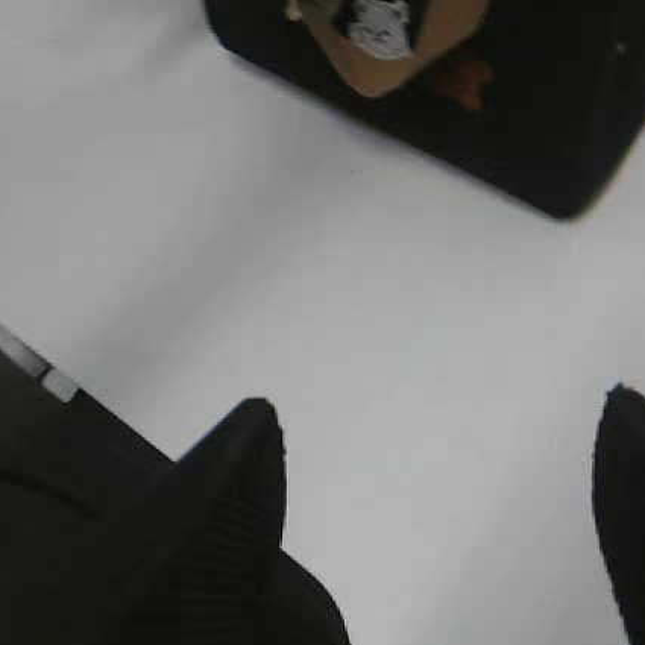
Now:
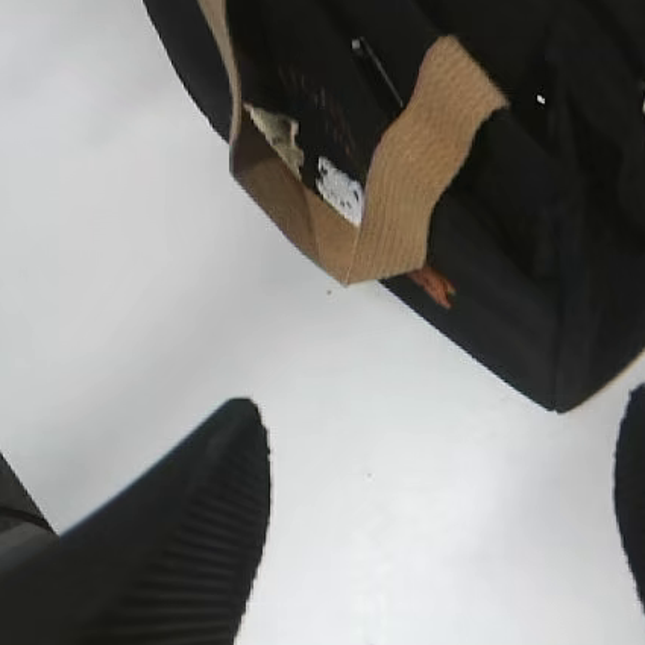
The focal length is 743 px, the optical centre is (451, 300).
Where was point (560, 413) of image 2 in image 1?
[569, 221]
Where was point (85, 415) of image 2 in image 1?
[116, 302]
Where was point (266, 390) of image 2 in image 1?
[302, 250]
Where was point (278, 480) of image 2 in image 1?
[329, 314]
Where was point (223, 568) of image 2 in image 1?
on the gripper
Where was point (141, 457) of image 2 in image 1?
[184, 325]
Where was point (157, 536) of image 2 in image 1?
on the gripper
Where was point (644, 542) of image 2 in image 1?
on the gripper
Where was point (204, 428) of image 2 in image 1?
on the gripper
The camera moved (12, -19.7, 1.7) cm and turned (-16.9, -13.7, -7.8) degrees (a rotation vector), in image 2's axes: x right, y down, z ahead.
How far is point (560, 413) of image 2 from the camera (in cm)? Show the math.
Match in image 1: (569, 221)
Lens distortion: small
Corrected for the turn = (569, 221) rotated by (16.9, 13.7, 7.8) degrees = (809, 3)
Parallax in y = 3 - 413 = -410 px
Pixels from centre = 3 - 300 = -297 px
Depth = (focal length × move down - pixels from centre × move ahead) / parallax = (743 × (-19.7) - (-297) × 1.7) / (-410) = (-14637.1 - (-504.9)) / (-410) = -14132.2 / (-410) = 34.5 cm
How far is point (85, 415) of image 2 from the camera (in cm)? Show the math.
Match in image 1: (116, 302)
Lens distortion: small
Corrected for the turn = (116, 302) rotated by (16.9, 13.7, 7.8) degrees = (319, 51)
Parallax in y = 51 - 415 = -364 px
Pixels from centre = 51 - 300 = -249 px
Depth = (focal length × move down - pixels from centre × move ahead) / parallax = (743 × (-19.7) - (-249) × 1.7) / (-364) = (-14637.1 - (-423.3)) / (-364) = -14213.8 / (-364) = 39.0 cm
